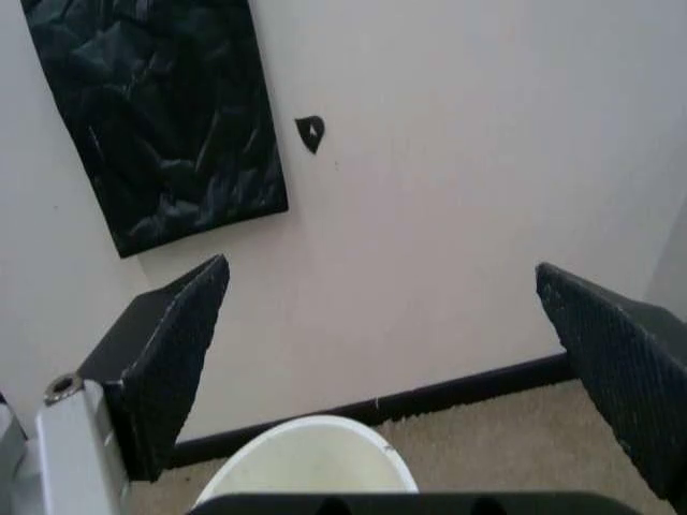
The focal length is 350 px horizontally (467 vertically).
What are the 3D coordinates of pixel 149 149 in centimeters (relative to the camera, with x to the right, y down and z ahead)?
(-29.1, -12.4, 53.4)

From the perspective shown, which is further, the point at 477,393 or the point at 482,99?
the point at 477,393

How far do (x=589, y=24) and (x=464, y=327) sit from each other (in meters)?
0.426

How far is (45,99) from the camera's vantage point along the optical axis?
552 mm

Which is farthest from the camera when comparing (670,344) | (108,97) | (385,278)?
(385,278)

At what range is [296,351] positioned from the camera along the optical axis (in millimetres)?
703

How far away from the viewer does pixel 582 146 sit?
580 millimetres

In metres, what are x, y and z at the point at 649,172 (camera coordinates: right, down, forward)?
(0.535, -0.110, 0.593)

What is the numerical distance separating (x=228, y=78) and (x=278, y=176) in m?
0.129

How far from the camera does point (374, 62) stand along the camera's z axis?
1.777 ft

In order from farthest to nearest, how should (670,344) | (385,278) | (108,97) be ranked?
(385,278)
(108,97)
(670,344)

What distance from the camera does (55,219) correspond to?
0.612 meters

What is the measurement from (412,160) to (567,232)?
0.306 meters

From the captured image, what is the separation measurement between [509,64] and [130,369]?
0.614m

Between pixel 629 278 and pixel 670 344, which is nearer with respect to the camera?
pixel 670 344

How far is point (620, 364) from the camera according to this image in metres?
0.082

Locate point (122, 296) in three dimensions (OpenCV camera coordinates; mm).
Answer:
(-412, 56, 660)

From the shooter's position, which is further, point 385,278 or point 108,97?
point 385,278

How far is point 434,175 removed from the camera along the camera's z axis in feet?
1.952

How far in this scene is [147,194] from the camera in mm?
557

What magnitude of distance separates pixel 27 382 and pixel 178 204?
489mm

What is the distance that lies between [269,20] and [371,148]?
213 mm

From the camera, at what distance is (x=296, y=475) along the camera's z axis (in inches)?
17.41
